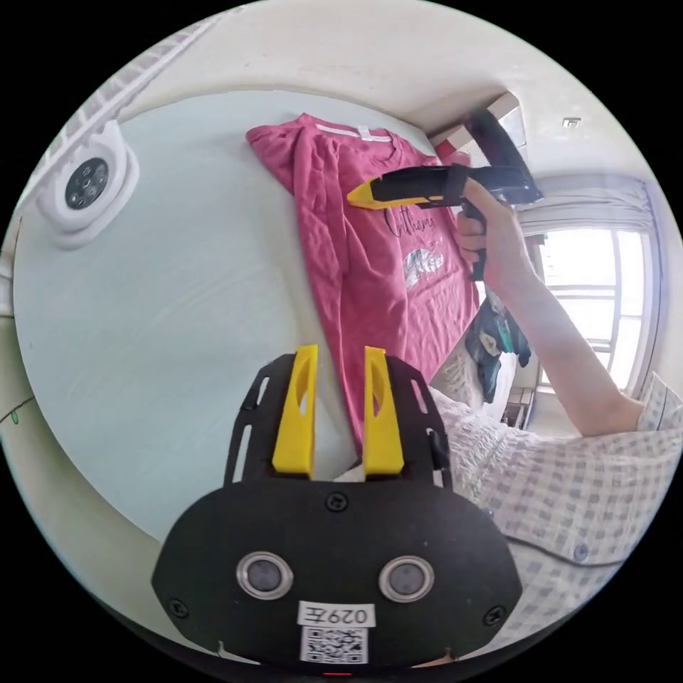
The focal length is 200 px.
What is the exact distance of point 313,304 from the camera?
0.244 meters

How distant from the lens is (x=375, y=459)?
0.064 metres

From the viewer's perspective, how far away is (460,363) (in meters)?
1.089

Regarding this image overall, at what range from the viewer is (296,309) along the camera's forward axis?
0.763 ft

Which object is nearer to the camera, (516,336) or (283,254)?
(283,254)

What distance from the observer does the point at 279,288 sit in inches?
8.60

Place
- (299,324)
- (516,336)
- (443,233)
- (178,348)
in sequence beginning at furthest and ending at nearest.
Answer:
(516,336) > (443,233) > (299,324) > (178,348)

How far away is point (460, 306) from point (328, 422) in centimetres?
45.1

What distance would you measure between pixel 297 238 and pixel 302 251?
18 mm

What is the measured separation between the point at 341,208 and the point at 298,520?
12.76 inches

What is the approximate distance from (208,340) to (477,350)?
1350 millimetres

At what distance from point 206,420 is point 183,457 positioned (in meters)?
0.061

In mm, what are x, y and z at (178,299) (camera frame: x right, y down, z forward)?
(-169, -48, 156)

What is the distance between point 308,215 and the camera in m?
0.225

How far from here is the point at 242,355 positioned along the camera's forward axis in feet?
0.662

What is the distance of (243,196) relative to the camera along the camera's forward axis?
0.577 ft

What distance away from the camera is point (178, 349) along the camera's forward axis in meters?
0.161

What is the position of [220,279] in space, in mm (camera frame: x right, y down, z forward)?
(-132, -71, 179)

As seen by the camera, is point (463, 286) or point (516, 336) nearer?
point (463, 286)

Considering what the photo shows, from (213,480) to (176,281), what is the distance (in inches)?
9.29

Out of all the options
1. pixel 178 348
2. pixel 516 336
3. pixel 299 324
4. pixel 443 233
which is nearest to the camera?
pixel 178 348

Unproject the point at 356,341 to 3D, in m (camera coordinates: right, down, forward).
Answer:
(0.014, -0.009, 0.279)

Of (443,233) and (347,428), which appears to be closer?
(347,428)
